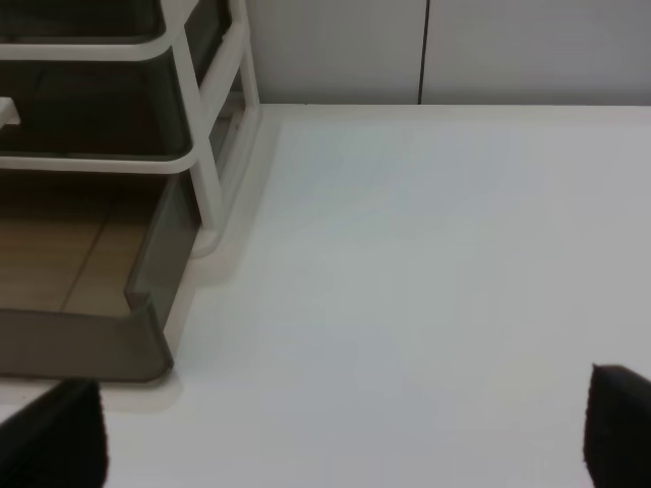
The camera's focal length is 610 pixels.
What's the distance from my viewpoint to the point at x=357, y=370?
44.0 cm
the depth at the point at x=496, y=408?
41.4 cm
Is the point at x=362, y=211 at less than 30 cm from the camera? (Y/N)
N
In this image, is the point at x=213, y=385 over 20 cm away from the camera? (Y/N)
Y
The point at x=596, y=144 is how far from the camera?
61.0 cm
